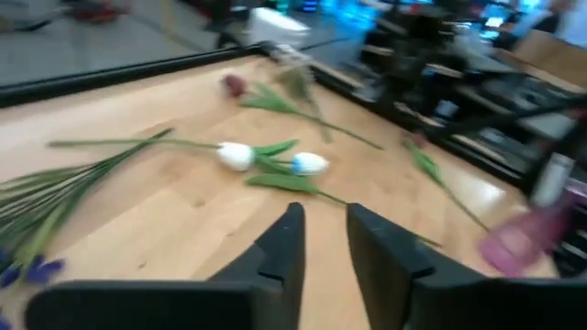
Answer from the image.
How long would the tulip located at <235, 152> be if I held it up to a ruler, in metres?
Around 0.049 m.
To grasp the tulip located at <235, 152>, what opening width is needed, in metres?
Around 0.032 m.
Depth of the pink vase located at <526, 237> from the viewer, in metres?
Around 0.395 m.
Checking: how far is the tulip located at <235, 152> from my camera right now, in metres?
Around 0.381 m.
